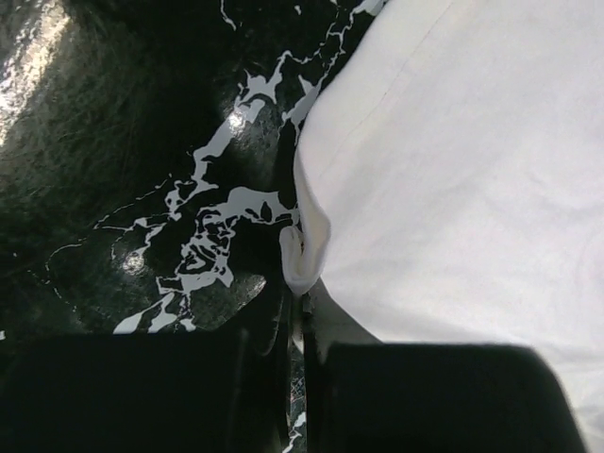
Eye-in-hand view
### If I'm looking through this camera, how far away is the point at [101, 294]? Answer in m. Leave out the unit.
0.129

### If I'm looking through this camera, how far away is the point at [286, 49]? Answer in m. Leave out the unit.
0.115

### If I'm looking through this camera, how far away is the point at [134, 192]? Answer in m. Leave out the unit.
0.118

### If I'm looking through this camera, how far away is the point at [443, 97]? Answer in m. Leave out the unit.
0.141

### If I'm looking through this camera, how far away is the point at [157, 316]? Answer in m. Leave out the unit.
0.141

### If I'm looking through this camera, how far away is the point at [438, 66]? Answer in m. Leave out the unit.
0.135

